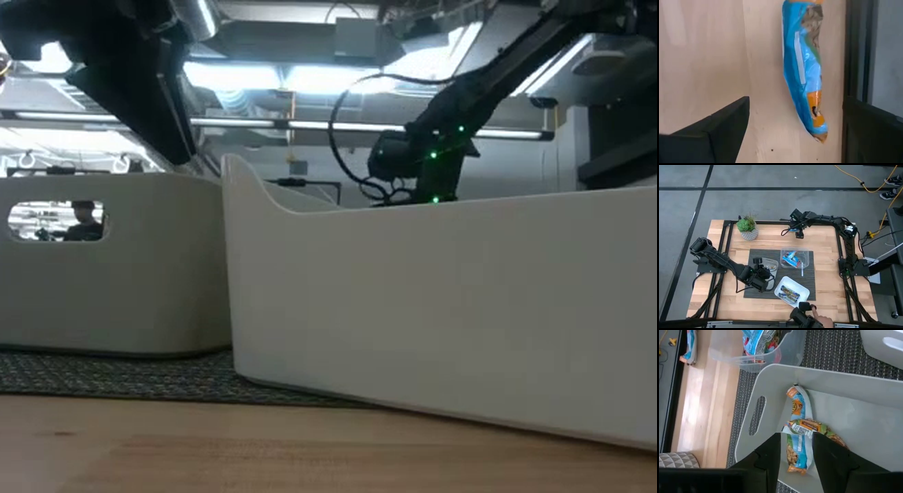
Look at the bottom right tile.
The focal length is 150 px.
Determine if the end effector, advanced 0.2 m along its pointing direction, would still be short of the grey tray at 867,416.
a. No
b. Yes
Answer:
a
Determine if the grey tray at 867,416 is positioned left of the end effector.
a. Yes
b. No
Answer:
b
